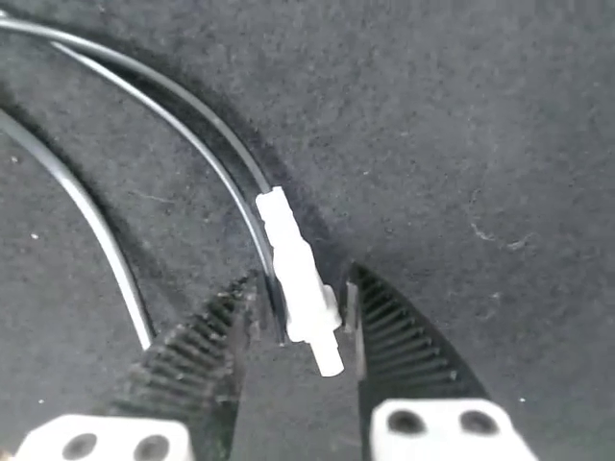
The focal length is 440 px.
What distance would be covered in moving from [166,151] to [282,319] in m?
0.058

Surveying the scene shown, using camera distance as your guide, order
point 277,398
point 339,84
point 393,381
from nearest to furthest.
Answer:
1. point 393,381
2. point 339,84
3. point 277,398

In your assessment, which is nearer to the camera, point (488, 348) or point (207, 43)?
point (207, 43)

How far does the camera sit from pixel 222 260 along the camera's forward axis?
0.428 feet

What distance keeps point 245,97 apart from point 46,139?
0.054 m

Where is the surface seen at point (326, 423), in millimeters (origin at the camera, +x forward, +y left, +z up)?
(159, -9, -72)

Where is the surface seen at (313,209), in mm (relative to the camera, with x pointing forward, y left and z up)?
(123, -3, 4)

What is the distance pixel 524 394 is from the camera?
0.152 m

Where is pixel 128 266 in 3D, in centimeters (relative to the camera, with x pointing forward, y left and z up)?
(13.0, 5.2, -1.3)

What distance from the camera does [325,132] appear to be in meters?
0.114

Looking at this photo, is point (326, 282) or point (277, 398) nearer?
point (326, 282)

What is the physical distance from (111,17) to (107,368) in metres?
0.109

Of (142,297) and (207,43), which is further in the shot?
(142,297)

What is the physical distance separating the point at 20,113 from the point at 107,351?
7.9 centimetres

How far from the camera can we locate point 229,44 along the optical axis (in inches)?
4.14

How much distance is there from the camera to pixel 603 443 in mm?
162

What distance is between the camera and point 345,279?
0.131m

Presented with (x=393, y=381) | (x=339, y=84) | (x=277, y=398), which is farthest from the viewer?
(x=277, y=398)

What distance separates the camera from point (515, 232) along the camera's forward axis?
0.126 m

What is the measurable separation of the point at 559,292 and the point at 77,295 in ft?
0.487

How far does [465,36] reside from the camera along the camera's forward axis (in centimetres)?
10.4

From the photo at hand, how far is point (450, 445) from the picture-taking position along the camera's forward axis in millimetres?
71

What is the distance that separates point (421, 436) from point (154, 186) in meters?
0.090
